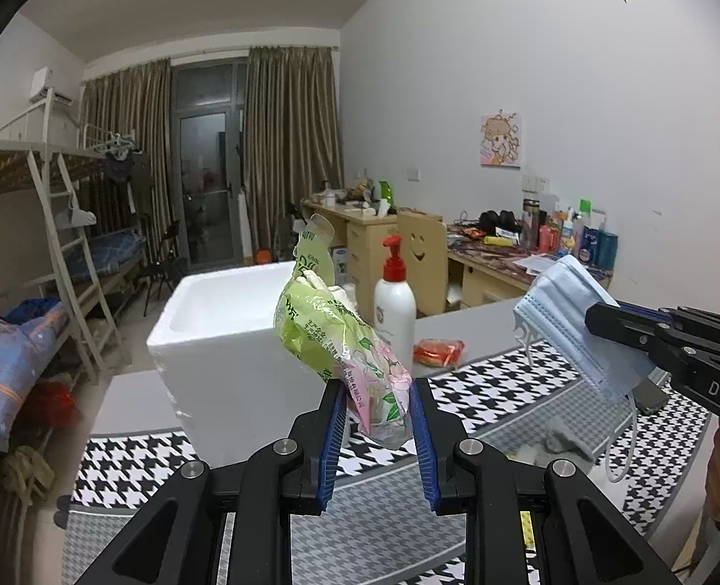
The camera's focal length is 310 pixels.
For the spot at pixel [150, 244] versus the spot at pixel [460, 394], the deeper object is the spot at pixel [150, 244].
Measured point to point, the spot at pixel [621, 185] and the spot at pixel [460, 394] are 1169mm apart.
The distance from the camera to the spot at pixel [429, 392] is 107mm.
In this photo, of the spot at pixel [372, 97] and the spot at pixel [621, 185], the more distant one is the spot at pixel [372, 97].
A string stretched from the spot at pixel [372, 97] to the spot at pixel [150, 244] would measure 2933mm.
